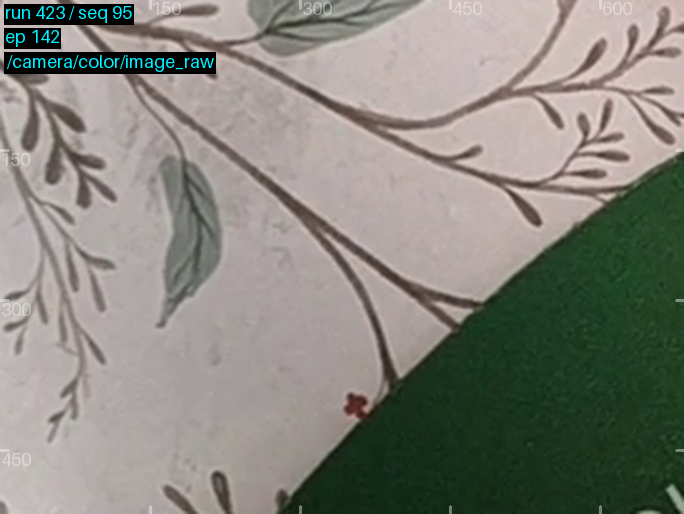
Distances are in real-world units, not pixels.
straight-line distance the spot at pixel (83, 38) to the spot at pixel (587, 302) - 9.2 centimeters
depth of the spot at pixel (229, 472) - 13.4 centimeters
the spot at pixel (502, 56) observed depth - 13.5 centimeters
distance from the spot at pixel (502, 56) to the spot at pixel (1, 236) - 8.8 centimeters
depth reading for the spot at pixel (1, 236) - 13.5 centimeters
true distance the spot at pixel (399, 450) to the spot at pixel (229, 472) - 2.8 centimeters
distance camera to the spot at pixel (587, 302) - 13.2 centimeters
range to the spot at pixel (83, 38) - 13.6 centimeters
